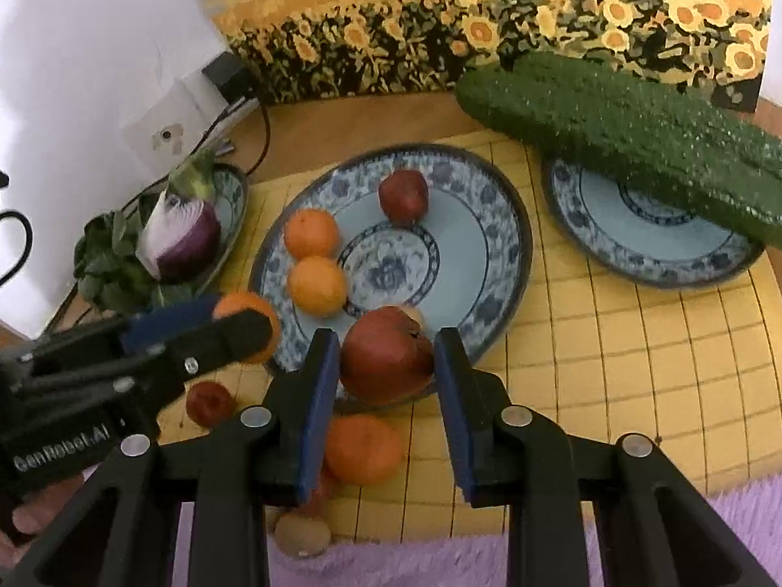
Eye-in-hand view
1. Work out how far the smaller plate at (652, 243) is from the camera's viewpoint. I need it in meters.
~0.180m
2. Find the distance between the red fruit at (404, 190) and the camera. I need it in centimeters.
~23.0cm
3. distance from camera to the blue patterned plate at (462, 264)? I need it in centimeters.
~21.8cm
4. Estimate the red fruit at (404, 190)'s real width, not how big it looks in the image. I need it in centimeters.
~2.9cm
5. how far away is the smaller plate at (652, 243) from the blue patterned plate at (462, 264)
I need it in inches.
~4.2in
